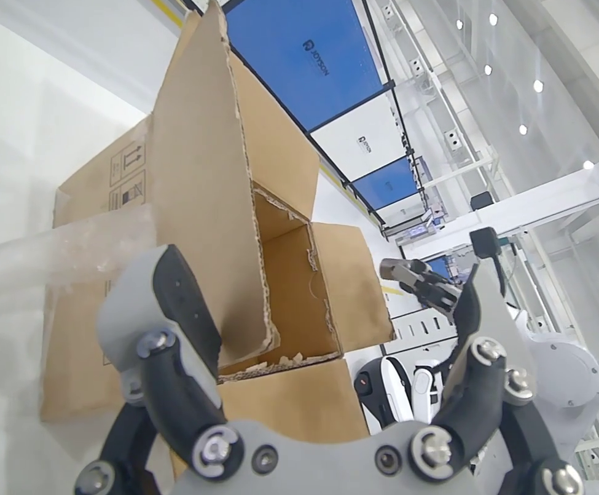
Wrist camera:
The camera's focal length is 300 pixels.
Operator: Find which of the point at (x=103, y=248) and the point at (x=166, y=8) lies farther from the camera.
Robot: the point at (x=166, y=8)
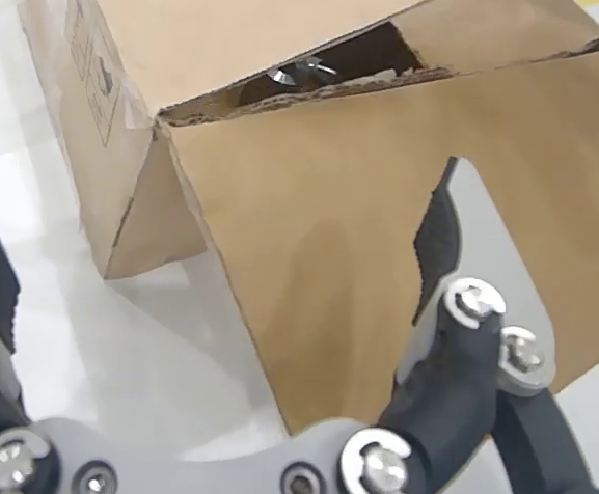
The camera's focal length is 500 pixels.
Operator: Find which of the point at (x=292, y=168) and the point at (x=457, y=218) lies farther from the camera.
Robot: the point at (x=292, y=168)
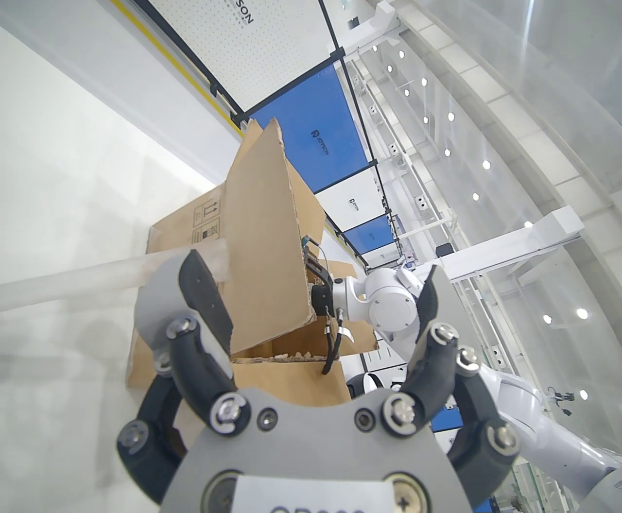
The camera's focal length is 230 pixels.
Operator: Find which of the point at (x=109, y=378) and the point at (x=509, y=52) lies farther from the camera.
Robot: the point at (x=509, y=52)
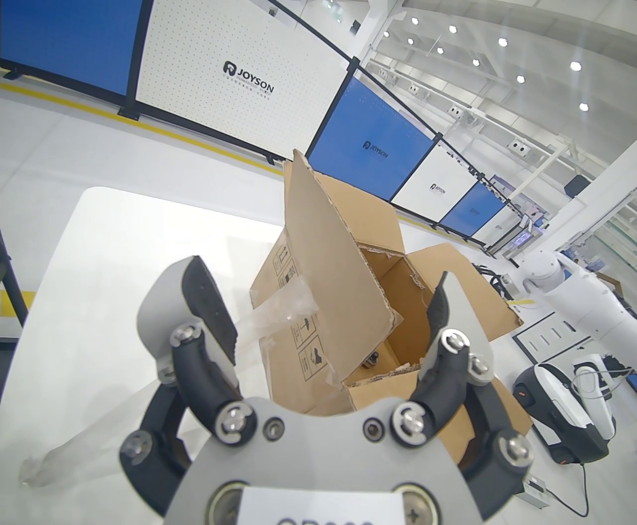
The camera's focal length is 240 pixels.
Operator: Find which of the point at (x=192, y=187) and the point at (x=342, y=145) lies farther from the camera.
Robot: the point at (x=342, y=145)
